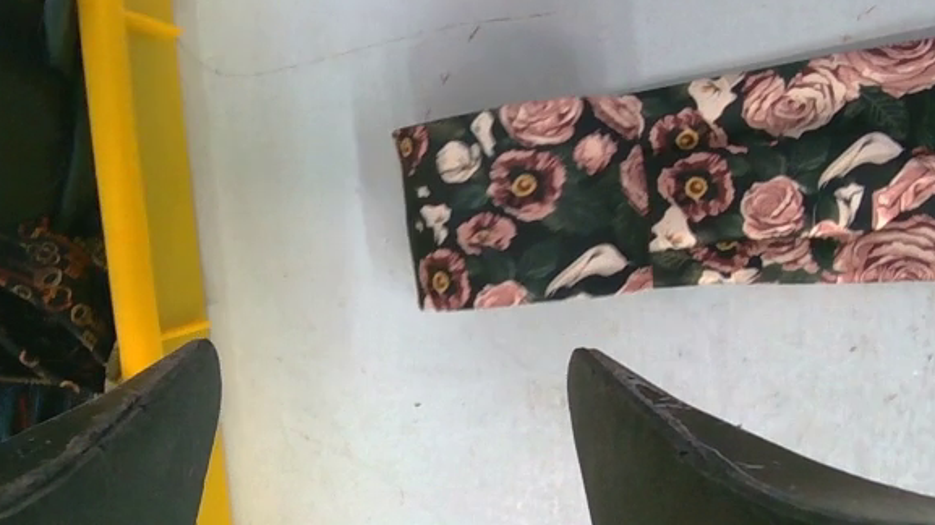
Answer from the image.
Q1. If this photo were mirrored left to right, would the part of the yellow bin at pixel 133,127 end up on the right half? Format: JSON
A1. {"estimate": "yes"}

Q2. If the black rose-printed fabric necktie switched sides relative to the gripper, would it end up on the camera's left? Format: JSON
A2. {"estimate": "yes"}

Q3. Would the black rose-printed fabric necktie get closer to the centre if the camera's view shifted right? Format: JSON
A3. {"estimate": "yes"}

